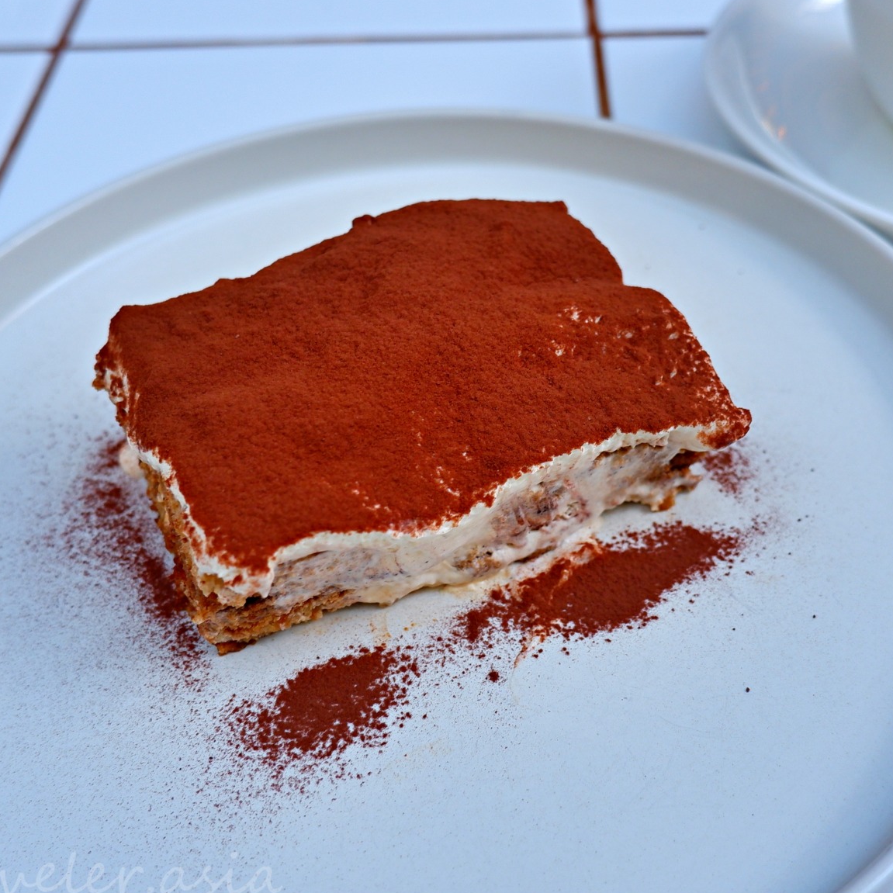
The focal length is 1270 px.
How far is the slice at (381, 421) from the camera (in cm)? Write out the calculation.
Edges: (156, 521), (688, 322)
Real span ≈ 10.3 cm
Span in pixels = √((688 − 156)² + (521 − 322)²) = 568 px
Depth = focal length × real span / span in pixels = 1270 × 10.3 / 568 = 23.0 cm
